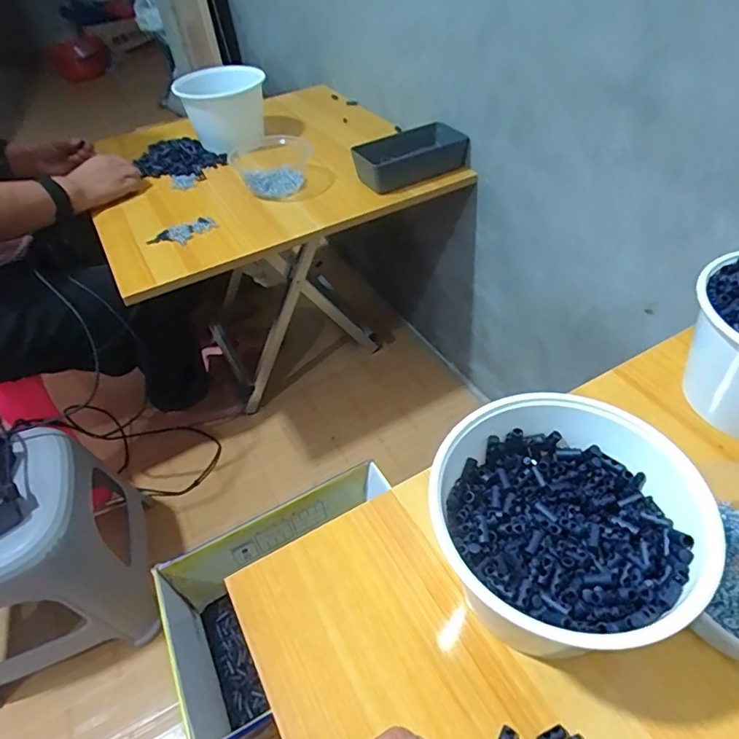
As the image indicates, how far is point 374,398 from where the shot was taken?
1.215m

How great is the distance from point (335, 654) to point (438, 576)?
96 millimetres

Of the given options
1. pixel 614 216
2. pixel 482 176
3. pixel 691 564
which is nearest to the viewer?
pixel 691 564

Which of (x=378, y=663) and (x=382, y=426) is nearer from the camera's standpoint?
(x=378, y=663)

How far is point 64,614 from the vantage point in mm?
932

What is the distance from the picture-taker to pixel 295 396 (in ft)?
4.087

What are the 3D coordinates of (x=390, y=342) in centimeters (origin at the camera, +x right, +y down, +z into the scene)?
(5.6, -7.1, 134.3)

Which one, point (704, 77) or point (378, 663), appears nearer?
point (378, 663)

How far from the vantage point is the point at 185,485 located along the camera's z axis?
43.27 inches

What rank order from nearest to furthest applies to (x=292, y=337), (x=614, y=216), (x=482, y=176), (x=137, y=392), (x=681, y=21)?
(x=681, y=21) → (x=614, y=216) → (x=482, y=176) → (x=137, y=392) → (x=292, y=337)

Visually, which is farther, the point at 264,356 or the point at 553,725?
the point at 264,356

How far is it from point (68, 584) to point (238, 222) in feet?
2.272

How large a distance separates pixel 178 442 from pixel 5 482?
471mm

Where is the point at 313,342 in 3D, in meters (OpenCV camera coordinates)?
(-0.146, -0.071, 1.334)

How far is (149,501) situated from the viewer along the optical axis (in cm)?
105.7

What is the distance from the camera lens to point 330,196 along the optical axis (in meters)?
0.881

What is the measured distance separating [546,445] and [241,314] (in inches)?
46.33

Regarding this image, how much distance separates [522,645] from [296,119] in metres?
1.060

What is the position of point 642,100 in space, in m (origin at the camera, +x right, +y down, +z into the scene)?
(0.304, -0.299, 0.573)

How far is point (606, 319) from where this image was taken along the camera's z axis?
2.448ft

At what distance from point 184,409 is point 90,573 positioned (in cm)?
43.6

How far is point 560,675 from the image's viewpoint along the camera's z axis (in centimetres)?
35.0

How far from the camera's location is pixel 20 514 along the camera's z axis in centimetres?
69.4
